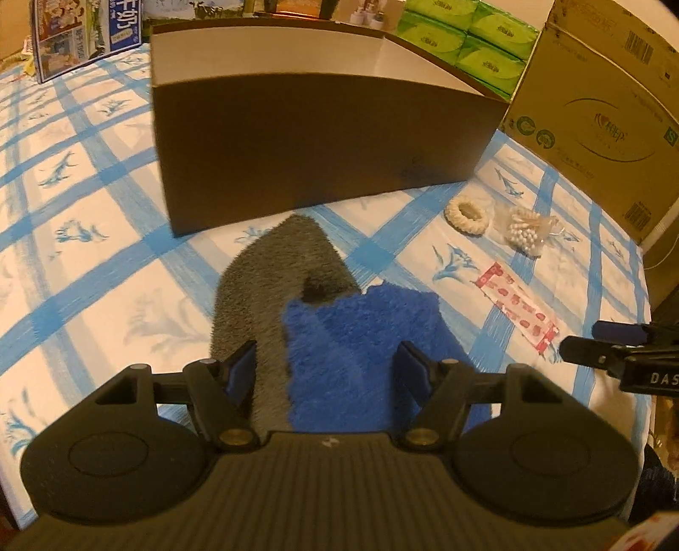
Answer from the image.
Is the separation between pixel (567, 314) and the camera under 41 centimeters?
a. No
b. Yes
b
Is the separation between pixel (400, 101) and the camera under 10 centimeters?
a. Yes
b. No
b
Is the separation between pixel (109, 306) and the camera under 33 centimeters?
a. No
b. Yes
b
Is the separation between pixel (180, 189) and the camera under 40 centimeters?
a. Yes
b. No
a
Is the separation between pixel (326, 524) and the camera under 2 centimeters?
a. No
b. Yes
a
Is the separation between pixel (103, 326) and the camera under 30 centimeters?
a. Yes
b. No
a
